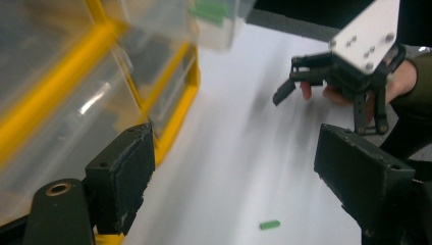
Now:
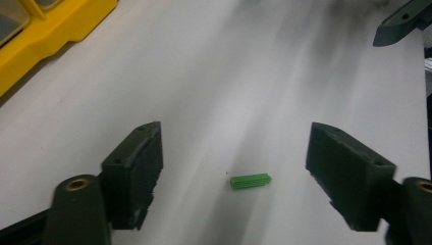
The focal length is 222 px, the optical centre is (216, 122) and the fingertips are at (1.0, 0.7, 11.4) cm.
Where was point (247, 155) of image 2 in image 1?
[266, 211]
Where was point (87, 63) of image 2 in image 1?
[176, 165]
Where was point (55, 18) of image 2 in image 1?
[162, 147]
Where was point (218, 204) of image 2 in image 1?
[255, 238]
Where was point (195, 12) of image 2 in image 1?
[227, 122]
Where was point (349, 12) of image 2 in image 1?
[317, 112]
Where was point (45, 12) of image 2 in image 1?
[159, 143]
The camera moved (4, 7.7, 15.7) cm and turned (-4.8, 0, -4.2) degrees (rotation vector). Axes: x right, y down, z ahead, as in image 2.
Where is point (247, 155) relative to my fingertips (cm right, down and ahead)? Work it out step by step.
Match in image 1: (266, 211)
Lens distortion: small
Corrected for the turn = (266, 211) rotated by (4.8, 0, 4.2) degrees = (259, 193)
Disparity in y = 193 - 155 = 38 px
Pixels from centre = 193 - 122 = 71 px
Depth = (focal length * move down - pixels from centre * move ahead) / disparity = (222 * 7.7 - 71 * 15.7) / 38 = (1709.4 - 1114.7) / 38 = 594.7 / 38 = 15.7 cm
Right of the camera = (x - centre x) * depth / focal length = (247 - 216) * 15.7 / 222 = 2.2 cm
Down from the camera = (y - centre y) * depth / focal length = (155 - 122) * 15.7 / 222 = 2.3 cm
Offset = (right, down, depth) - fingertips = (2.2, 2.3, 15.7) - (1.0, 0.7, 11.4) = (1.2, 1.6, 4.3) cm
Between the fingers? no
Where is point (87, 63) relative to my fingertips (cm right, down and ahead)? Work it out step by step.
Match in image 1: (176, 165)
Lens distortion: small
Corrected for the turn = (176, 165) rotated by (4.8, 0, 4.2) degrees = (174, 143)
Disparity in x = 174 - 87 = 87 px
Pixels from centre = 174 - 216 = -42 px
Depth = (focal length * move right - pixels from centre * move ahead) / disparity = (222 * 4 - (-42) * 15.7) / 87 = (888 - (-659.4)) / 87 = 1547.4 / 87 = 17.8 cm
Right of the camera ~ -10.5 cm
Down from the camera ~ -4.8 cm
Offset = (right, down, depth) - fingertips = (-10.5, -4.8, 17.8) - (1.0, 0.7, 11.4) = (-11.5, -5.5, 6.4) cm
Between the fingers? no
